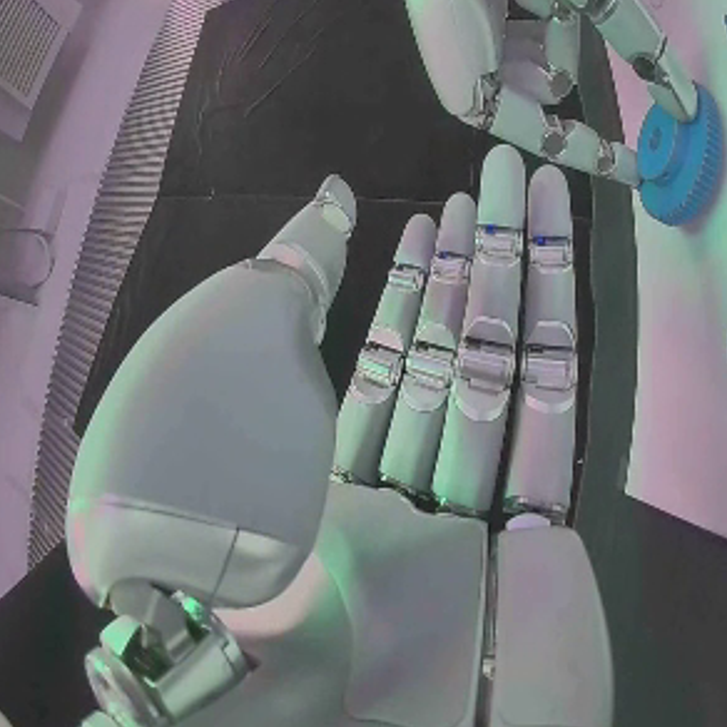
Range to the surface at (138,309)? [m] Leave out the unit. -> 0.909
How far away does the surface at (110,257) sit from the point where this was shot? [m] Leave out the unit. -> 1.008
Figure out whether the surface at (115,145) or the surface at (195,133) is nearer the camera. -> surface at (195,133)
